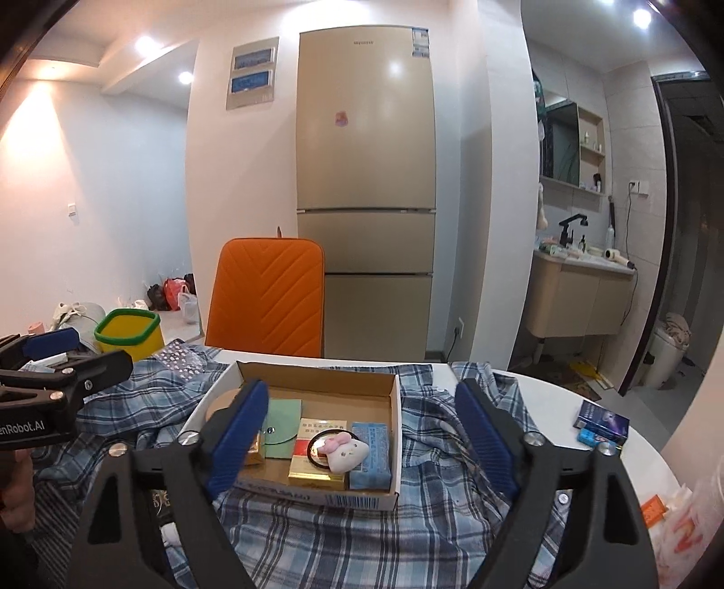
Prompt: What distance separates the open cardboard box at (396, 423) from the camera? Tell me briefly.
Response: About 28.6 centimetres from the camera.

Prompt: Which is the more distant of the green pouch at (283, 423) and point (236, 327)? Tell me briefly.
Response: That would be point (236, 327).

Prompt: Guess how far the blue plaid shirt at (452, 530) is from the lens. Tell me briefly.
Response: About 18.1 centimetres from the camera.

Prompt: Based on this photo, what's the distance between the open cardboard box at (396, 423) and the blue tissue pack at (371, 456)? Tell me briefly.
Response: My estimate is 5.0 centimetres.

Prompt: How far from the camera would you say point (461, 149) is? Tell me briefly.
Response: It's roughly 128.7 centimetres from the lens.

